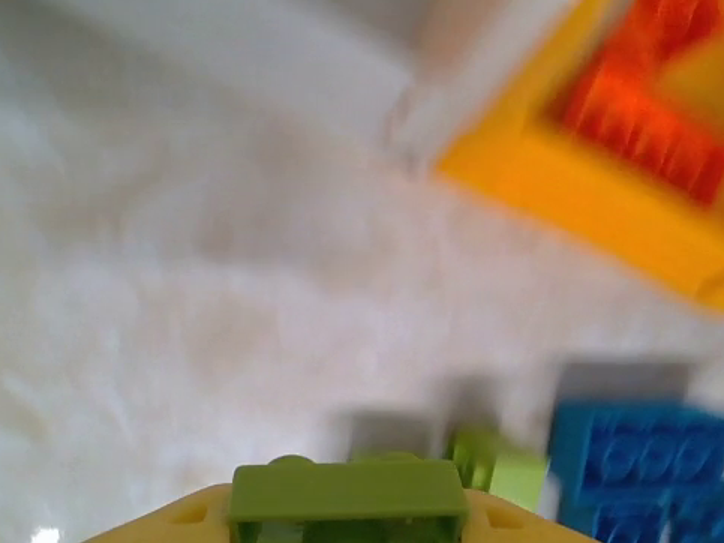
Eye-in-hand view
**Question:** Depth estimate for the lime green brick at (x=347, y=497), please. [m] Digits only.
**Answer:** 0.075

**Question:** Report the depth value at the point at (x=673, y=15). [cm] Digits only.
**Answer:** 19.0

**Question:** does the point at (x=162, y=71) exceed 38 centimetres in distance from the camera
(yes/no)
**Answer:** No.

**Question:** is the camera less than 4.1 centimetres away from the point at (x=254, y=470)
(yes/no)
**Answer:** No.

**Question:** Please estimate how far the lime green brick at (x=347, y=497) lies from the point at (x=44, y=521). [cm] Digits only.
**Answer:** 16.1

